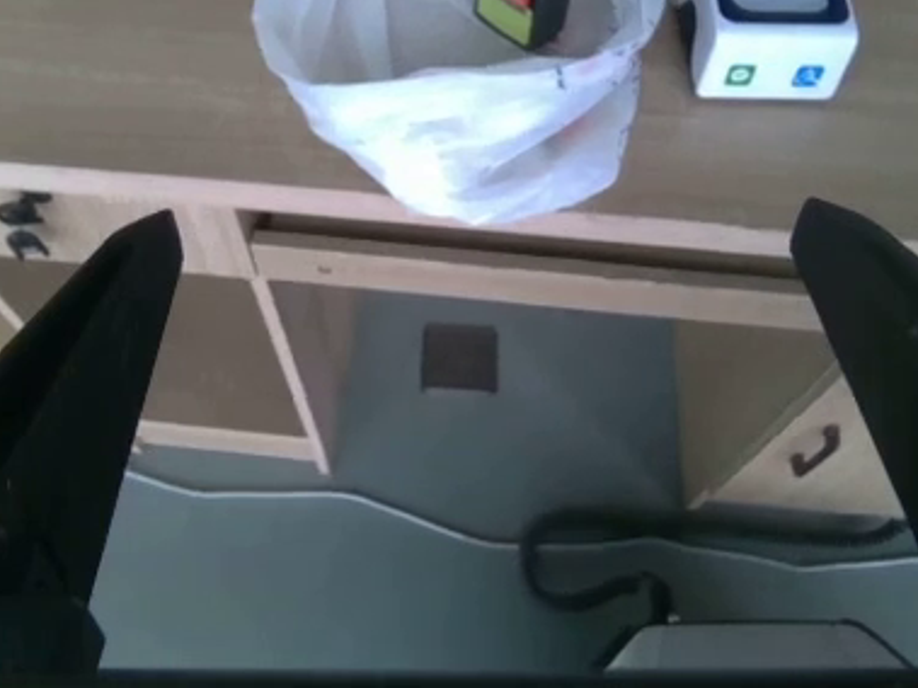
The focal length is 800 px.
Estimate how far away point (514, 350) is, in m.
1.203
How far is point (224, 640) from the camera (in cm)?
99.3
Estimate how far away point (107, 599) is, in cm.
102.6
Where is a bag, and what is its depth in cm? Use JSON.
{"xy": [483, 127], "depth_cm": 43.8}
